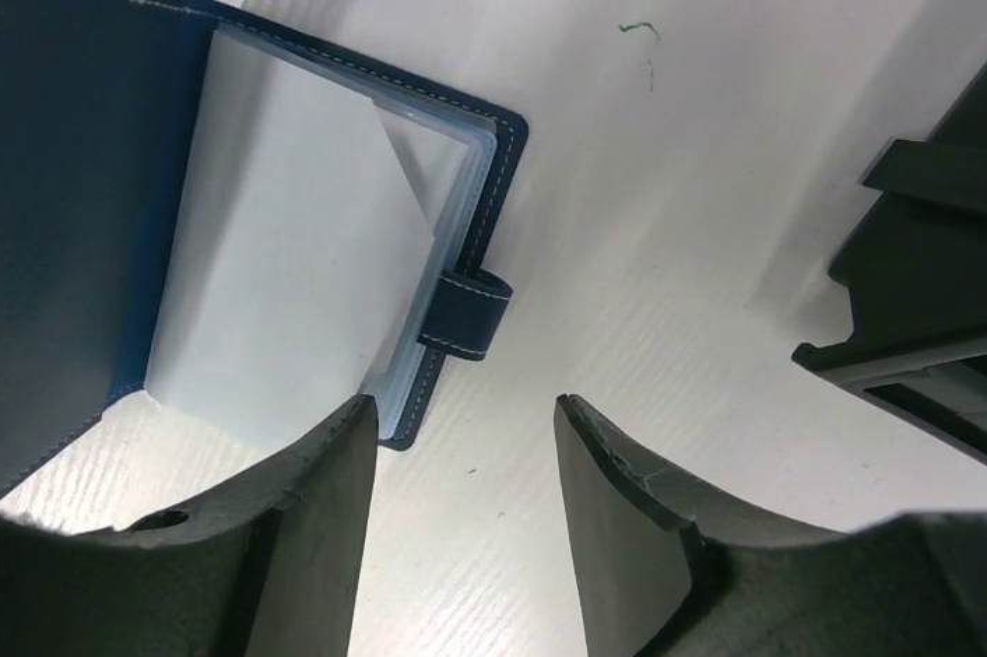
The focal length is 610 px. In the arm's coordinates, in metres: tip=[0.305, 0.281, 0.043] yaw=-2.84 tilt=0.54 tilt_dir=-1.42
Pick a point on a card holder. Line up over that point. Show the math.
Card holder: at (51, 210)
Going straight down, the gripper lands at: (454, 352)
Error right in the picture: about -0.072 m
Error up in the picture: about 0.053 m
Picture right, in the arm's axes = (cos(yaw), sin(yaw)) = (cos(-2.84), sin(-2.84)) = (-0.955, -0.297)
Picture up, in the arm's axes = (-sin(yaw), cos(yaw)) = (0.297, -0.955)
Move = error right * picture right + error up * picture up = -0.072 * (-0.955, -0.297) + 0.053 * (0.297, -0.955) = (0.085, -0.029) m
Goal = tip + move = (0.305, 0.281) + (0.085, -0.029) = (0.390, 0.252) m
Length of the move = sqrt(0.085^2 + (-0.029)^2) = 0.090 m
Lined up to begin with (within 0.02 m)? 0.090 >= 0.02, so no
